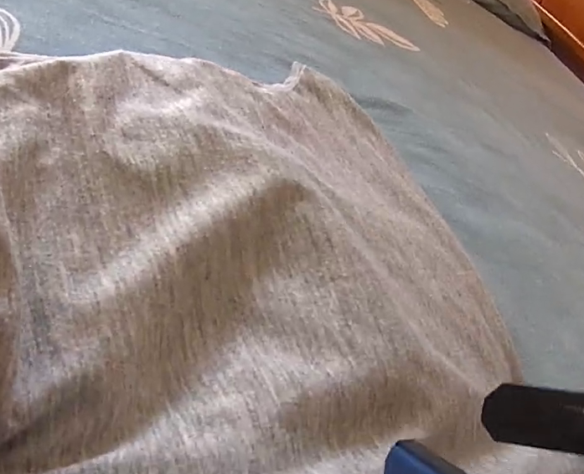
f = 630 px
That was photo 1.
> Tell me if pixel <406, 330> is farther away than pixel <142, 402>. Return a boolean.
True
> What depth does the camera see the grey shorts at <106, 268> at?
I'd estimate 16.8 cm.
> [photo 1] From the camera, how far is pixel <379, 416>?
18.6 cm.
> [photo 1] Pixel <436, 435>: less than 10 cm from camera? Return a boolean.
False
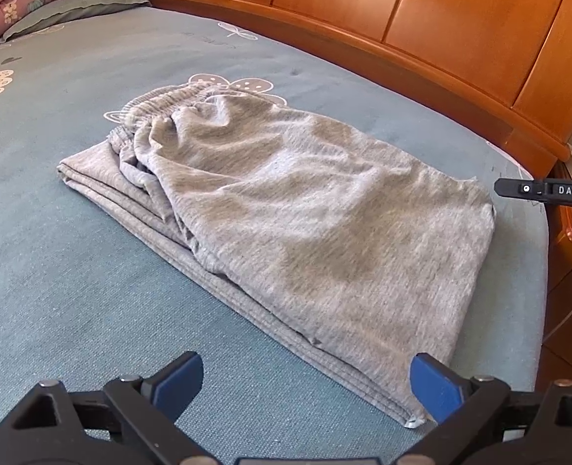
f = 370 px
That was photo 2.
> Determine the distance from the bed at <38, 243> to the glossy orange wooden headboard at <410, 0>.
About 64.7 cm.
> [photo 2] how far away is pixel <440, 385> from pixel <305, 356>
Around 10.7 cm.
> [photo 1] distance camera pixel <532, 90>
Somewhere near 80.5 cm.
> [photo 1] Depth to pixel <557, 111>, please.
Roughly 80.0 cm.
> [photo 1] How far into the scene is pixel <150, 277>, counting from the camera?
Around 17.0 cm.
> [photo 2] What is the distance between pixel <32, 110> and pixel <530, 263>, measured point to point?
Estimated: 58.2 cm.
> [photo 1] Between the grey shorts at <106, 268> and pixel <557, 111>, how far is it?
About 78.2 cm, straight-line.
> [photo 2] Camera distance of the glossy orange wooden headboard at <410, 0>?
The camera is 53.1 cm from the glossy orange wooden headboard at <410, 0>.
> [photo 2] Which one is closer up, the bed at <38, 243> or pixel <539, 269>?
The bed at <38, 243> is nearer the lens.
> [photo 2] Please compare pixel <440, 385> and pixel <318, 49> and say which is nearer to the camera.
Pixel <440, 385> is closer.
